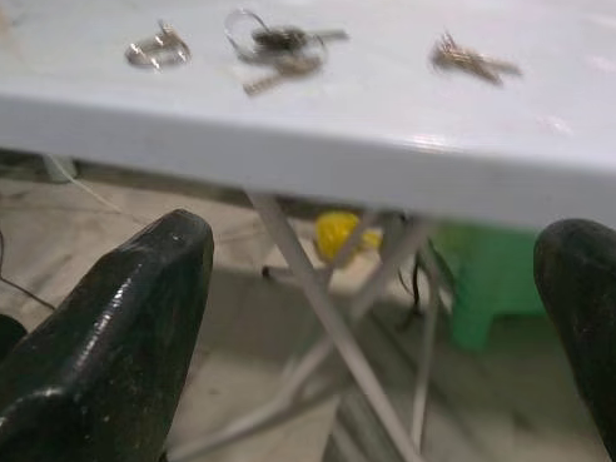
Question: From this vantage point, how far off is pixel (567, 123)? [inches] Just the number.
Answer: 9.9

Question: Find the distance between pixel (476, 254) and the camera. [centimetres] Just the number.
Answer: 91.1

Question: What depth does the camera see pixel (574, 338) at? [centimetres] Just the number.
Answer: 8.5

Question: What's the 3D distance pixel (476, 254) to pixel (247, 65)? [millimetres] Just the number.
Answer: 700

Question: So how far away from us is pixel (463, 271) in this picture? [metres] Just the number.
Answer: 0.969

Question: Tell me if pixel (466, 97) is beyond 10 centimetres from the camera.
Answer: yes

